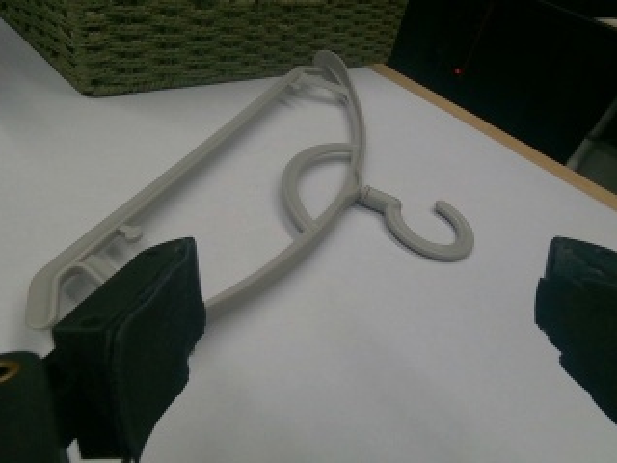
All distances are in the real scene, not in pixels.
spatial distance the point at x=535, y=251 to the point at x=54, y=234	29.9 centimeters.
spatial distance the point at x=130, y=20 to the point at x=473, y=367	31.7 centimeters.
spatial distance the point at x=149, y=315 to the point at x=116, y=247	15.5 centimeters.
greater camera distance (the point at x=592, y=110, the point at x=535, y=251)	The point at x=592, y=110.
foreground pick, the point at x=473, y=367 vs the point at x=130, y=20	The point at x=473, y=367.
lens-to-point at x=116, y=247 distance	21.2 centimeters.
